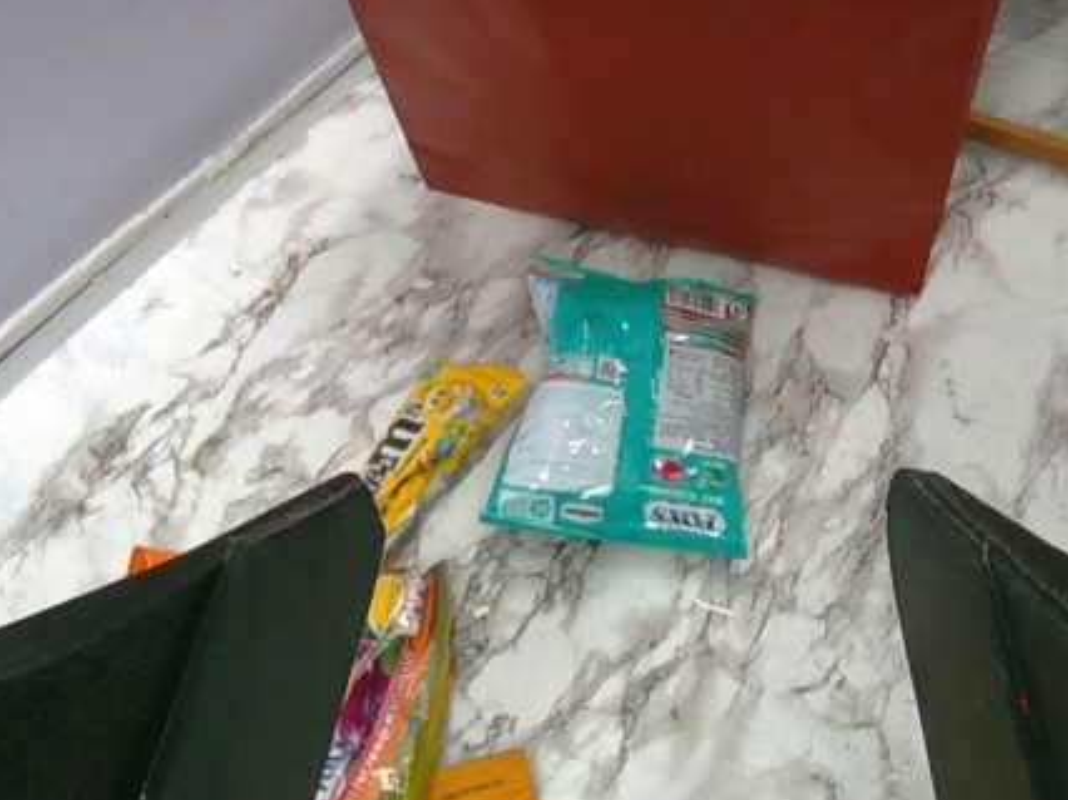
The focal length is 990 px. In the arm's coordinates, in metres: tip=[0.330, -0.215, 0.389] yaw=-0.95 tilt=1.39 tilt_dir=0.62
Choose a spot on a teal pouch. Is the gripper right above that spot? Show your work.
Teal pouch: at (623, 452)
Where the gripper would land: (663, 788)
Gap right in the picture ≈ -0.019 m
Gap up in the picture ≈ 0.160 m
Picture right, in the arm's axes = (cos(yaw), sin(yaw)) = (cos(-0.95), sin(-0.95)) = (0.582, -0.813)
Picture up, in the arm's axes = (-sin(yaw), cos(yaw)) = (0.813, 0.582)
Move = gap right × picture right + gap up × picture up = -0.019 × (0.582, -0.813) + 0.160 × (0.813, 0.582) = (0.119, 0.109) m
Target = tip + move = (0.330, -0.215) + (0.119, 0.109) = (0.449, -0.106) m
Length of the move = √(0.119² + 0.109²) = 0.161 m
Lined up (within 0.02 m)? 0.161 ≥ 0.02, so no
